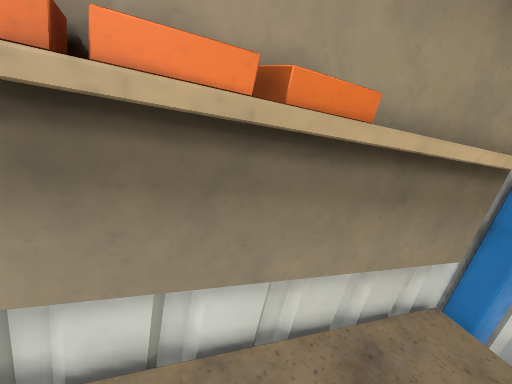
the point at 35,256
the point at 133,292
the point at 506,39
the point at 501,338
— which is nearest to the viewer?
the point at 35,256

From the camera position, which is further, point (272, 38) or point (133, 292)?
point (133, 292)

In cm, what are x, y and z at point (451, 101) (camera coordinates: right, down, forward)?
(31.1, -14.4, 42.1)

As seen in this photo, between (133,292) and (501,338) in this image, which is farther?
(501,338)

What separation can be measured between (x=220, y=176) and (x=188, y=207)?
0.054 m

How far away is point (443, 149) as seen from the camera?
0.280 metres

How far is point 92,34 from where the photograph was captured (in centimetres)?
14.6

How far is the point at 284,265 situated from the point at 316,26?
327 millimetres

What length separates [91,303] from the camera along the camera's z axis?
370mm

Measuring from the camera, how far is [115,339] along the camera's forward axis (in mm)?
408

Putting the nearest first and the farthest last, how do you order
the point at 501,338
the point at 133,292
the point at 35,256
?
the point at 35,256, the point at 133,292, the point at 501,338

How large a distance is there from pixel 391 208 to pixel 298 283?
0.751 ft

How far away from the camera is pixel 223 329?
0.490 m

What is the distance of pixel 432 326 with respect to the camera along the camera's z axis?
66.7 centimetres

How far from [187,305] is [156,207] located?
24.1 centimetres

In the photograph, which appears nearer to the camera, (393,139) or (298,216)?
(393,139)

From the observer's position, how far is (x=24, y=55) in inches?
5.14

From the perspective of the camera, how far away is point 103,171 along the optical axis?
10.61 inches

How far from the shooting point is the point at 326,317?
0.602 m

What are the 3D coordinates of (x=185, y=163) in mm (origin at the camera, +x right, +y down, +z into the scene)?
(-79, -32, 298)

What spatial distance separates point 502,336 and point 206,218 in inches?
40.44

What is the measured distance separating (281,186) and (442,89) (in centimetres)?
29.4

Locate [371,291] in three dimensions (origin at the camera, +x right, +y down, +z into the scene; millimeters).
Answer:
(275, 237, 631)
